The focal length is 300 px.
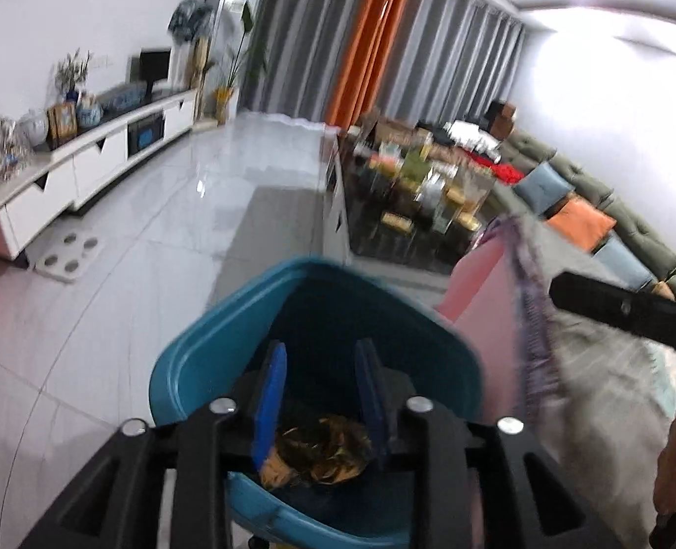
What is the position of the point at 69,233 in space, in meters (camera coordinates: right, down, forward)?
(-1.267, -0.194, 1.005)

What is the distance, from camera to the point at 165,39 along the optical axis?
161.7cm

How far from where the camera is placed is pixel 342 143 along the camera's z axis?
1489mm

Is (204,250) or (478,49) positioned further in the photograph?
(478,49)

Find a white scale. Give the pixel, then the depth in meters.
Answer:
(68, 252), 0.929 meters

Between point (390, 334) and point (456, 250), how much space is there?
2.463 feet

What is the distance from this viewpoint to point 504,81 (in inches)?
107.70

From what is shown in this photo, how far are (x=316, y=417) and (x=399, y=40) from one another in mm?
3594

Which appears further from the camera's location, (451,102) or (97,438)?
(451,102)

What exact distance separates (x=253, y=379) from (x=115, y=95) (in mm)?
2077

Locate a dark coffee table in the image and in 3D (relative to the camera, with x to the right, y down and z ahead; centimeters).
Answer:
[411, 200], at (24.9, -24.9, 98.7)

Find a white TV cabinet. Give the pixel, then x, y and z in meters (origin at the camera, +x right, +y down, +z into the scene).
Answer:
(76, 176), at (-1.215, -0.461, 0.963)

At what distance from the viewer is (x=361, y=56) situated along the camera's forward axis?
2.655 meters

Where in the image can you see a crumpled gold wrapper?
[317, 451]

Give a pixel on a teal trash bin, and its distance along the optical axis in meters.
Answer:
(204, 343), 0.180 meters

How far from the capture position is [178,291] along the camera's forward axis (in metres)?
1.015

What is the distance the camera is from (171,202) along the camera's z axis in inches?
55.79

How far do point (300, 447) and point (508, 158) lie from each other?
2913mm

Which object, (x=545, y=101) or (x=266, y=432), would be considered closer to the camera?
(x=266, y=432)

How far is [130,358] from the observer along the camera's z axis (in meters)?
0.757

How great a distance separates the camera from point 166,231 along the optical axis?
48.96 inches

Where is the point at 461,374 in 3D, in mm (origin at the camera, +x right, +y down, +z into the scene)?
(106, 86, 235)
